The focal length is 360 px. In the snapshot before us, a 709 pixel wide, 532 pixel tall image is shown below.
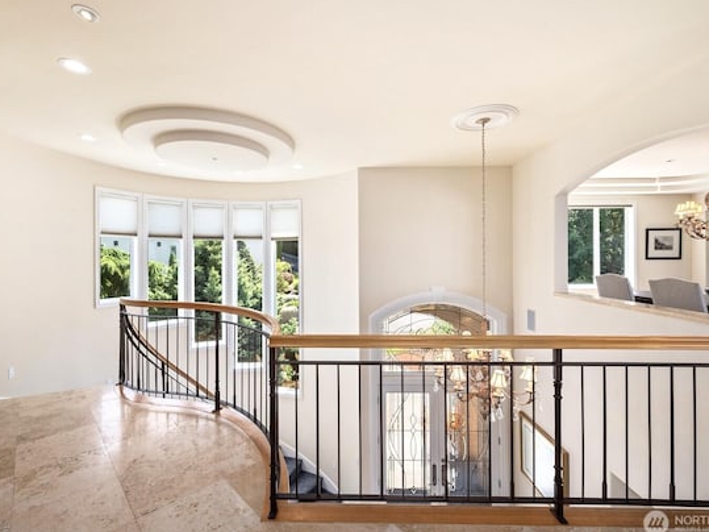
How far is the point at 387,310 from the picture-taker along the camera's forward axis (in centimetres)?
539

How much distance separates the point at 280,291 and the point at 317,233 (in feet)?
4.19

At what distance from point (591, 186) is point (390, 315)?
16.2ft

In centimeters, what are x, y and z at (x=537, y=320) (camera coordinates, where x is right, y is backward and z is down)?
(235, -468, 70)

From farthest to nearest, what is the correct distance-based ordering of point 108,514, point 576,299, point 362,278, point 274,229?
point 274,229 > point 362,278 > point 576,299 > point 108,514

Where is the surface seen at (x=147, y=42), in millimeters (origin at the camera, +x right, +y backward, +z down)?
(-1341, -2263, -1447)

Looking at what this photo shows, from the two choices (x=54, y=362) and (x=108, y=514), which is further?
(x=54, y=362)

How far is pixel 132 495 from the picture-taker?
214 centimetres

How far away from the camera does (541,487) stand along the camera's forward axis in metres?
4.74

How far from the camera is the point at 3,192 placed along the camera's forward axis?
4041 mm

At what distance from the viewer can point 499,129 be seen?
153 inches

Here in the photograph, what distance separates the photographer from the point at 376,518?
1959 mm

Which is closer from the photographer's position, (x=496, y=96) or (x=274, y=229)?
(x=496, y=96)

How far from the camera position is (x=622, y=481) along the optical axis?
11.1 feet

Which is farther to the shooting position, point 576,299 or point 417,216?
point 417,216

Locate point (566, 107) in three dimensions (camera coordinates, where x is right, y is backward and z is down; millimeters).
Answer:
(1937, -3319, -1456)

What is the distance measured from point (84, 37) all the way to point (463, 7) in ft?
7.61

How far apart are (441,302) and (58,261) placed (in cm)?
529

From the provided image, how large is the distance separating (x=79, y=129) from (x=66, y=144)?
2.39 feet

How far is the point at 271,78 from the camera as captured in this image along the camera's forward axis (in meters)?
2.73

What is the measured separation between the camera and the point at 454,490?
5.29 m

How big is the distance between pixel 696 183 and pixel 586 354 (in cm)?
563

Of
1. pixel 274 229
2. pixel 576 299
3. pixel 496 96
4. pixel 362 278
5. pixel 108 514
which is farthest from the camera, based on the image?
pixel 274 229
